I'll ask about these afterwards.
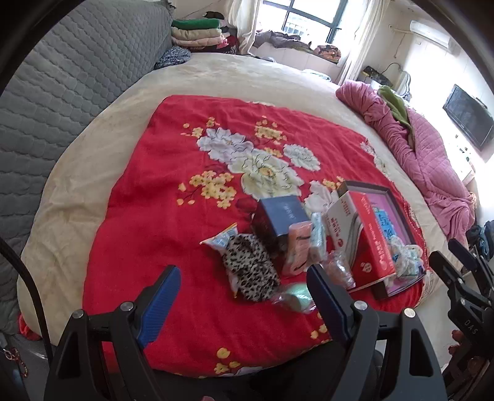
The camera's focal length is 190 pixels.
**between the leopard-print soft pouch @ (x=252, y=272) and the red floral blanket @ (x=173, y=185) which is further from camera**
red floral blanket

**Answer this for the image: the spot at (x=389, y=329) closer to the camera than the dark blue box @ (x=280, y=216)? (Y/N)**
Y

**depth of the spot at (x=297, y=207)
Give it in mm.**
313

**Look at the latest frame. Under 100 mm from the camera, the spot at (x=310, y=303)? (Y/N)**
N

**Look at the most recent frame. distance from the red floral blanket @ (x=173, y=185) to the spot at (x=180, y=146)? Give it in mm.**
134

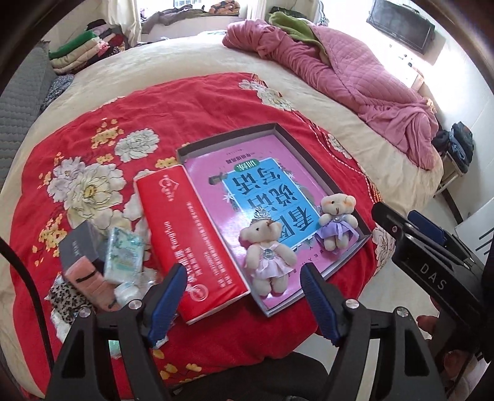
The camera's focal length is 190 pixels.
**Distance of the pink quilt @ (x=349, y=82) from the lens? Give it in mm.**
523

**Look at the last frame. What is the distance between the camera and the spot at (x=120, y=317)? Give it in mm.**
62

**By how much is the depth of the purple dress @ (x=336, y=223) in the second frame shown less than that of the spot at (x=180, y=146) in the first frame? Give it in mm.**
148

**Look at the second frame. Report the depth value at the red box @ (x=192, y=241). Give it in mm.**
185

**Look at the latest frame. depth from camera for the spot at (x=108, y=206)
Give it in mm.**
273

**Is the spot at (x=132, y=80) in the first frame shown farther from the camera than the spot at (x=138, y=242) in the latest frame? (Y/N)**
Y

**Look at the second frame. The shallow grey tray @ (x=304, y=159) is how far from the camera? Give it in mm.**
354

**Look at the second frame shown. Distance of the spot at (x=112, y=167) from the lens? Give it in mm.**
314

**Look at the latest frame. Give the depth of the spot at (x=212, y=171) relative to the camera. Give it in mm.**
325

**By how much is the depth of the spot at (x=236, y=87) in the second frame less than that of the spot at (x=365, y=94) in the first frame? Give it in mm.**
330

